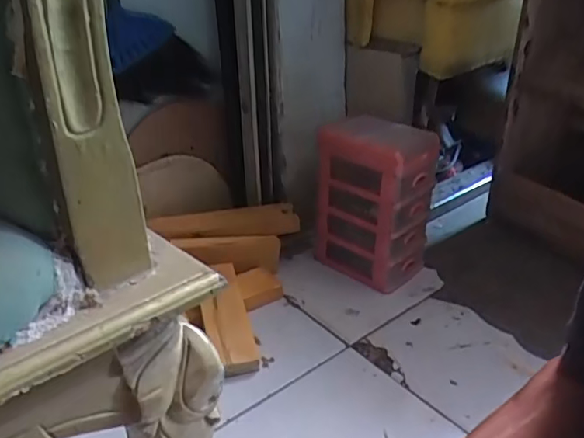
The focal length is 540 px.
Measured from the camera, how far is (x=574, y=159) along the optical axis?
1.147 m

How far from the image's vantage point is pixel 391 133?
868mm

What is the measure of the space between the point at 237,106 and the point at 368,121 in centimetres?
24.8

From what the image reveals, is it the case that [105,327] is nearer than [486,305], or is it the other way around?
[105,327]

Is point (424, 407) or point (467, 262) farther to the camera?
point (467, 262)

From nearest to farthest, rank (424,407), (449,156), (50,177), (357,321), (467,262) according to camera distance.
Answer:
(50,177)
(424,407)
(357,321)
(467,262)
(449,156)

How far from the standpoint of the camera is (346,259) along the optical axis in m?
1.012

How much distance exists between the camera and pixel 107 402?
0.365m

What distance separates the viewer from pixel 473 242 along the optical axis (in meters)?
1.129

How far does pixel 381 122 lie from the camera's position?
1.036 metres

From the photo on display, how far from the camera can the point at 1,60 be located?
279mm

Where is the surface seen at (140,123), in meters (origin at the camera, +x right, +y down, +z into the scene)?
(-0.294, -0.186, 1.041)

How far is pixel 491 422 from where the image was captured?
0.345 metres

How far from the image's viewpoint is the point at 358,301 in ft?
3.082

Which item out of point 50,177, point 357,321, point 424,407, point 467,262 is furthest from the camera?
point 467,262

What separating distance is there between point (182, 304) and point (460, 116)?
1263 millimetres

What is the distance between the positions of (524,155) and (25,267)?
1.117m

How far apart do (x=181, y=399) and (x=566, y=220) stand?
0.891 metres

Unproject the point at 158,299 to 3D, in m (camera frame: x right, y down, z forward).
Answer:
(-0.087, 0.052, 0.350)

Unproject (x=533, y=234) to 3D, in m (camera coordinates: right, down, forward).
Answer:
(0.479, 0.030, 1.063)

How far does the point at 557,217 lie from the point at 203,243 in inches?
27.07

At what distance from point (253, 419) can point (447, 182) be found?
0.858 metres
